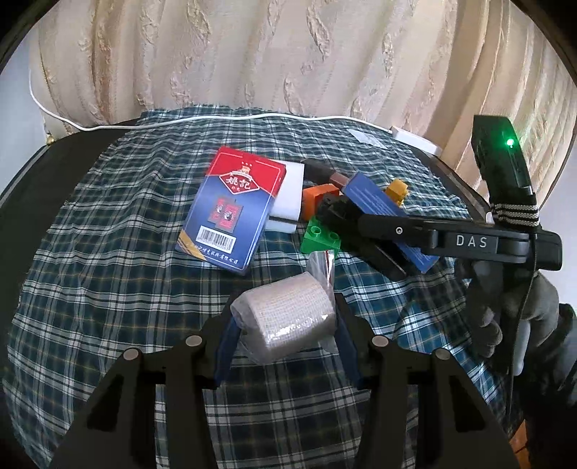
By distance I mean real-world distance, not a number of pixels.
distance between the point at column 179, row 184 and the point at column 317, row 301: 21 cm.
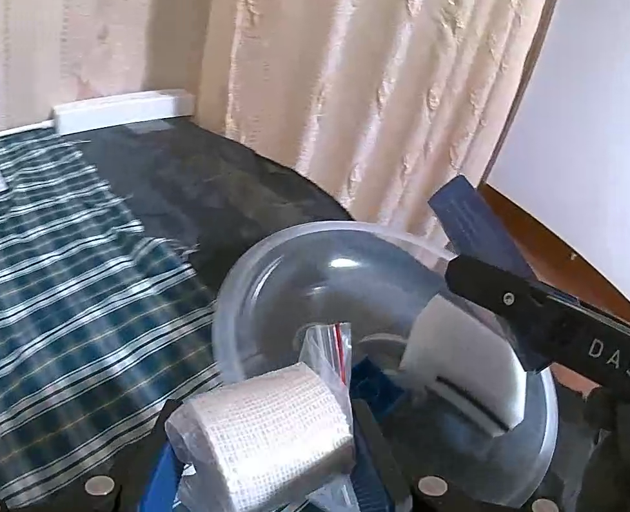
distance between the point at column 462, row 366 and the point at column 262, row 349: 12 cm.
